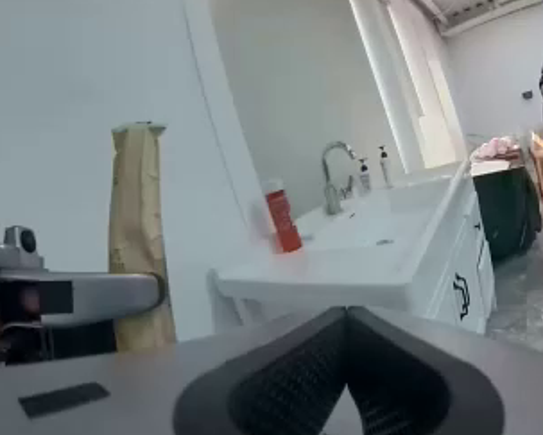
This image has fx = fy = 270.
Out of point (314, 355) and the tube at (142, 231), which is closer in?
Point (314, 355).
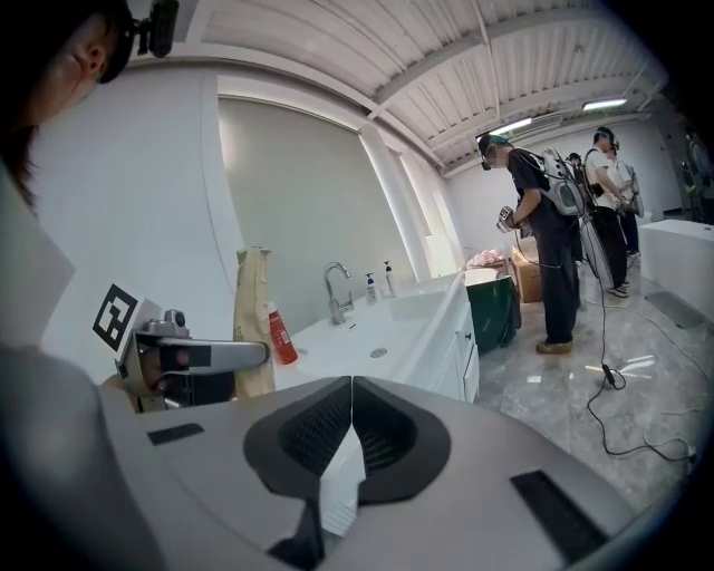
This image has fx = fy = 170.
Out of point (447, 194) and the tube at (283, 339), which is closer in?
The tube at (283, 339).
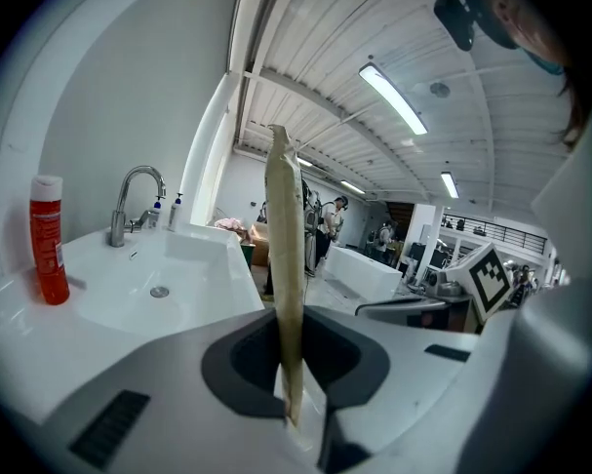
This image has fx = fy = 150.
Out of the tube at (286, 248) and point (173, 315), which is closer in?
The tube at (286, 248).
